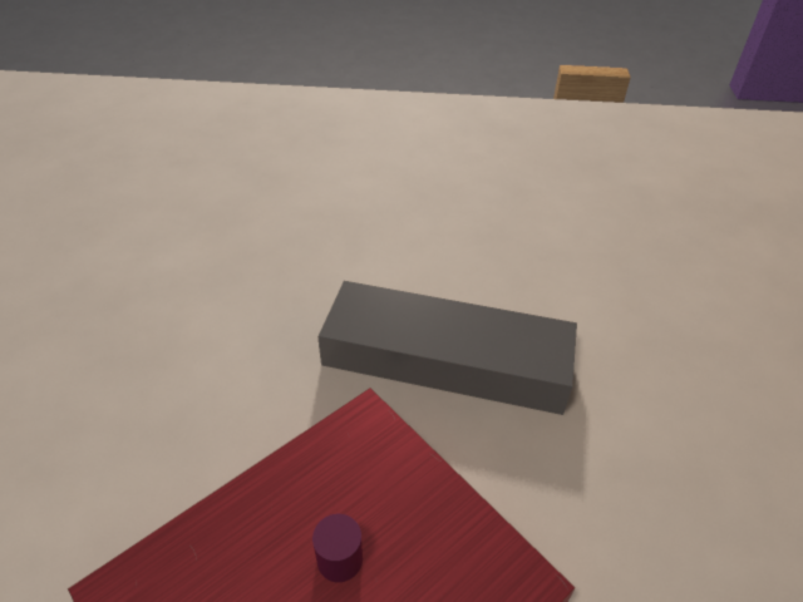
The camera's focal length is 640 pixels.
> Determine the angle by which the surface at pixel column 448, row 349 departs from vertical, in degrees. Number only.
90
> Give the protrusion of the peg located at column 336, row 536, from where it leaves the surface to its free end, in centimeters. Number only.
2.2
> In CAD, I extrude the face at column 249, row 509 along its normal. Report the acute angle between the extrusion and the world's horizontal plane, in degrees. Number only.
90
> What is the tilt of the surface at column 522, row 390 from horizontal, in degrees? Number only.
90
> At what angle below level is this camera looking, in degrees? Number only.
45
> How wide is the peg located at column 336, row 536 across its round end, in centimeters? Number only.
2.0
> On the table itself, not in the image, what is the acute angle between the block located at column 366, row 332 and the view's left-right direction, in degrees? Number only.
14
